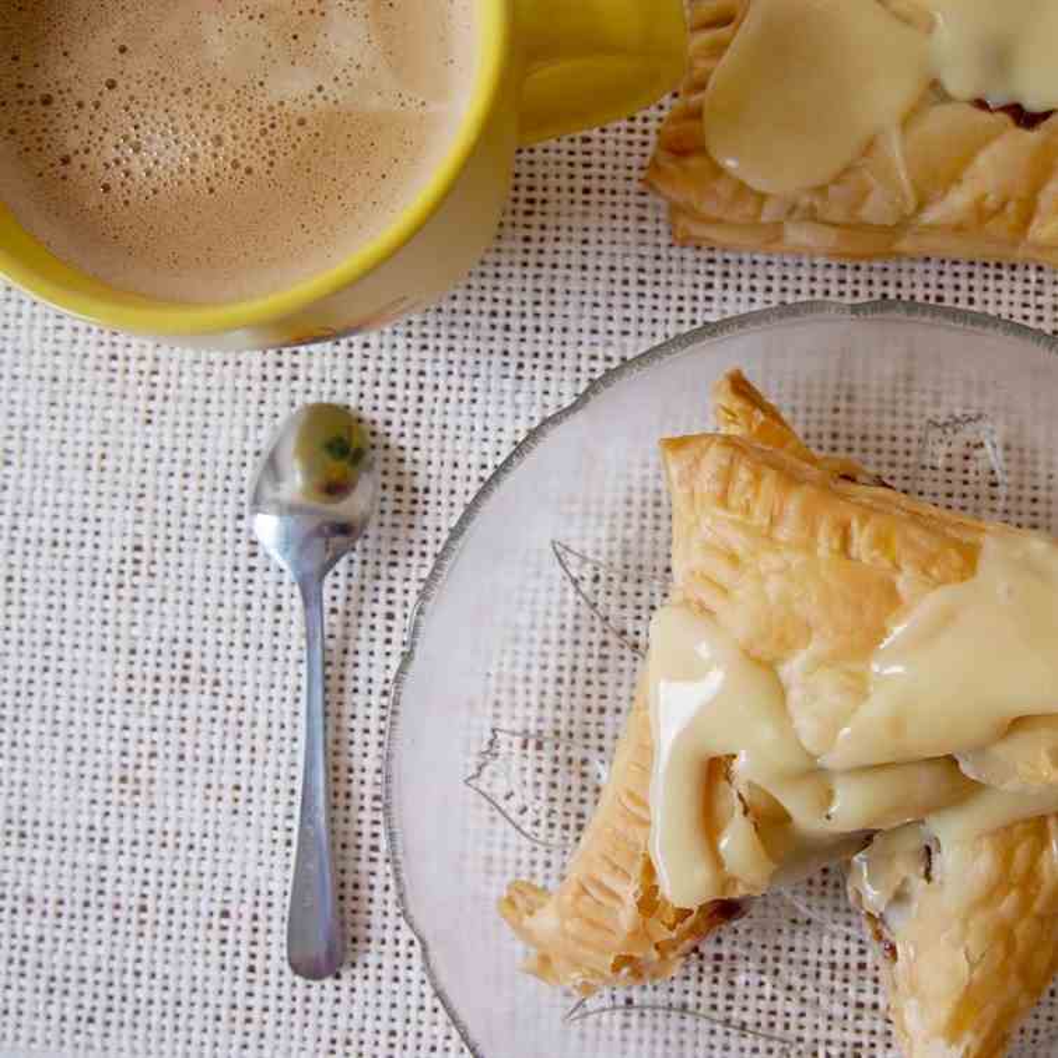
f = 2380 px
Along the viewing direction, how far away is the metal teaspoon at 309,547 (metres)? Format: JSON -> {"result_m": 0.519}
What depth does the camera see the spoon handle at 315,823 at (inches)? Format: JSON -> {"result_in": 20.4}
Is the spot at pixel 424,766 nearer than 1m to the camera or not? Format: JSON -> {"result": true}
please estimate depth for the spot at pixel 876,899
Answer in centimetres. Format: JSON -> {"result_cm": 48.0}
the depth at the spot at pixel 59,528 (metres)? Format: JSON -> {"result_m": 0.532}
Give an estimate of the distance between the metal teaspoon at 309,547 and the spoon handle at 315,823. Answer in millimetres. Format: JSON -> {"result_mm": 60}
